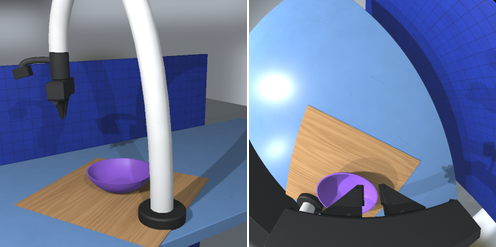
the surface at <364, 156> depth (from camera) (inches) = 10
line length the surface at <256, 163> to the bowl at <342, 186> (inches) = 23
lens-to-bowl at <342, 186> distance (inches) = 11
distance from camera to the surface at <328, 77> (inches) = 9
